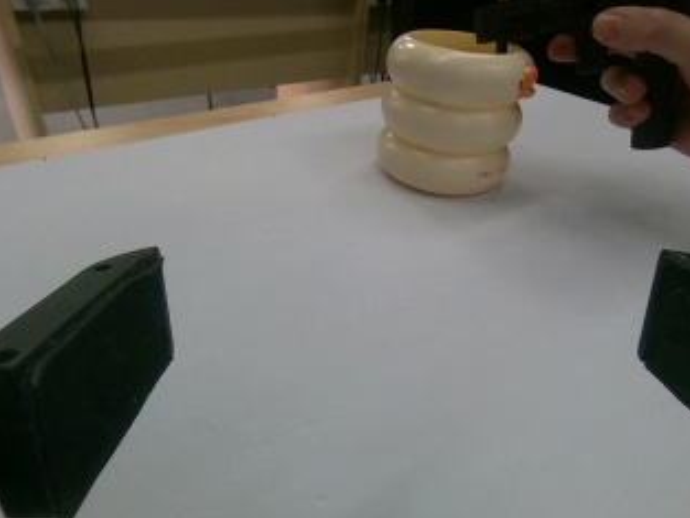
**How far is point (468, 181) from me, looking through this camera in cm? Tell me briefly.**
About 33.7 centimeters.

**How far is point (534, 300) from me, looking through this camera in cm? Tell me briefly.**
About 25.8 centimeters.

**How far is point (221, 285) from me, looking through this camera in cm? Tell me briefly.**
About 25.2 centimeters.

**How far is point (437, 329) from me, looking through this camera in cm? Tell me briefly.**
About 23.5 centimeters.

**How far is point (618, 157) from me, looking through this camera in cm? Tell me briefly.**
About 44.1 centimeters.

